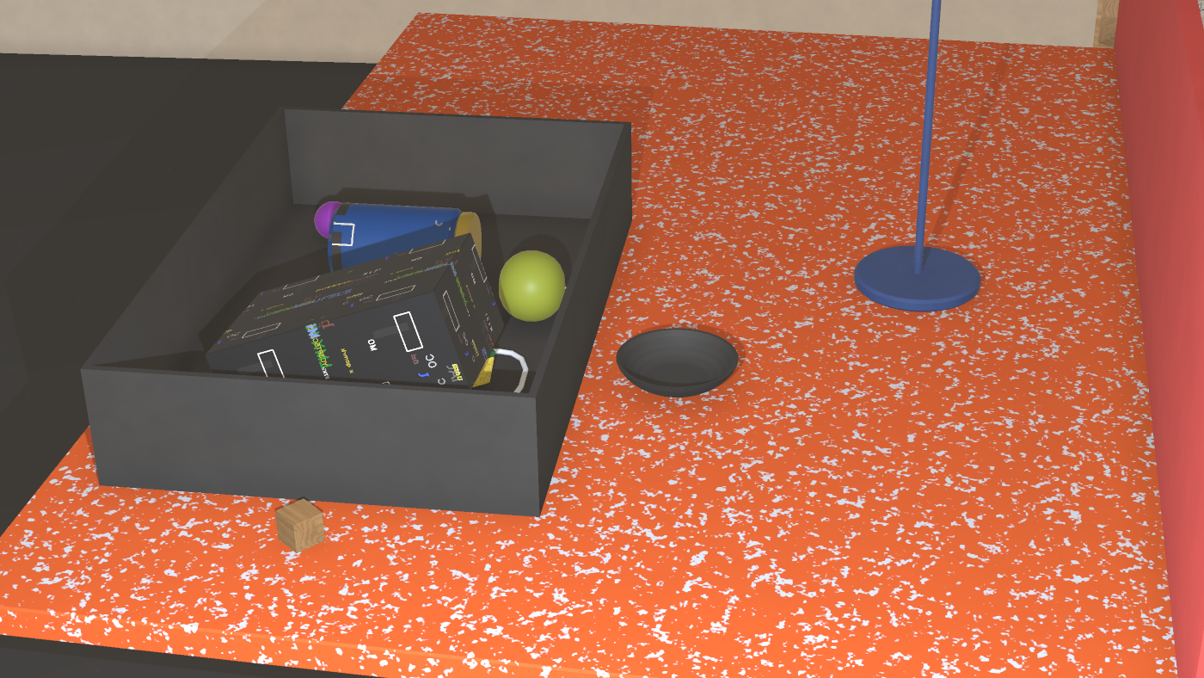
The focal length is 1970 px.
### depth of the box near (372, 323)
In meters, please.
~1.70 m.

### How far off is the block near (299, 526) from whoever took this picture, in meters?
~1.66 m.

### The block near (299, 526) to pixel (323, 437), how far, in meters?
~0.09 m.

### How far does the camera sit from the bowl near (677, 361), in meters?
~1.94 m.

### What's the distance from my viewpoint to pixel (417, 360), in meters?
~1.71 m.

